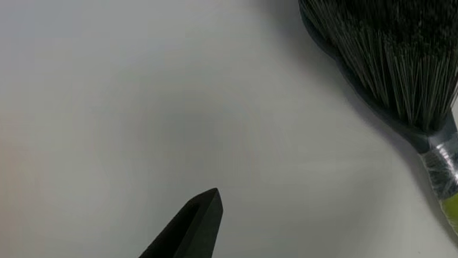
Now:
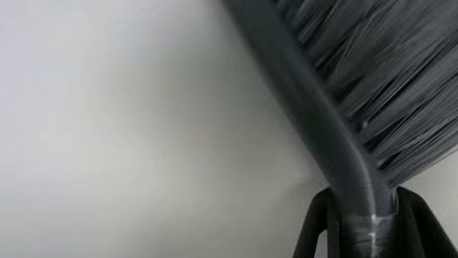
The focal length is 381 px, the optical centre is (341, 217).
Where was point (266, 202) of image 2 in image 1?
[360, 153]
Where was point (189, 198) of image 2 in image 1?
[314, 163]
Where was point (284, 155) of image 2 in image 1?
[362, 123]
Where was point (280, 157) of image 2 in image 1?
[361, 125]
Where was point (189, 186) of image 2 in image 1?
[312, 156]
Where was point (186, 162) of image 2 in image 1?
[305, 143]
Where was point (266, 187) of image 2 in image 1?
[357, 144]
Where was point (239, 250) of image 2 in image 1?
[353, 185]
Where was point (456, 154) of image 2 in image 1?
out of view
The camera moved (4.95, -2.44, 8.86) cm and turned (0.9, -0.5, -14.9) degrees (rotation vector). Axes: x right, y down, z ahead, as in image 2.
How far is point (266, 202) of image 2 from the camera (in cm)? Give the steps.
In image 1: (360, 153)
Lens distortion: small
Without the rotation = (360, 153) rotated by (-0.9, 0.5, 14.9) degrees = (378, 166)
Disparity in x = 378 - 266 = 112 px
Pixels from centre = 378 - 341 = 37 px
Depth = (focal length * move right - pixels from centre * move ahead) / disparity = (381 * 4.95 - 37 * 8.86) / 112 = (1885.95 - 327.82) / 112 = 1558.13 / 112 = 13.9 cm
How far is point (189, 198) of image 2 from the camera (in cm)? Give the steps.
In image 1: (314, 163)
Lens distortion: small
Without the rotation = (314, 163) rotated by (-0.9, 0.5, 14.9) degrees = (331, 164)
Disparity in x = 331 - 189 = 142 px
Pixels from centre = 331 - 341 = -10 px
Depth = (focal length * move right - pixels from centre * move ahead) / disparity = (381 * 4.95 - (-10) * 8.86) / 142 = (1885.95 - (-88.6)) / 142 = 1974.55 / 142 = 13.9 cm
